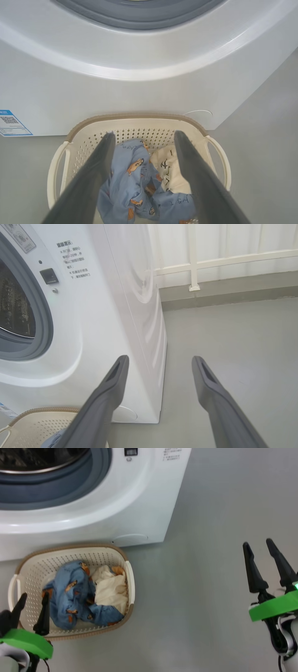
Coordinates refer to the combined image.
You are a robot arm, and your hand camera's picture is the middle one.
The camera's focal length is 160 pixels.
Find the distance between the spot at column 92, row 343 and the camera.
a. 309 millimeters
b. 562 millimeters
a

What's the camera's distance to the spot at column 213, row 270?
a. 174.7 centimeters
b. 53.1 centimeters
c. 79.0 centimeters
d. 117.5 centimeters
d

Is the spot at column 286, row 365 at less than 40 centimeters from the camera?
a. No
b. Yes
a

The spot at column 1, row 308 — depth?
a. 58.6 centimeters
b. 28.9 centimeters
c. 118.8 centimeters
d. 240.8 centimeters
a

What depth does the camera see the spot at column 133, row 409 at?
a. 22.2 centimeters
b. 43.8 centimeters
b

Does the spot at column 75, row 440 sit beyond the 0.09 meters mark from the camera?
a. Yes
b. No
b

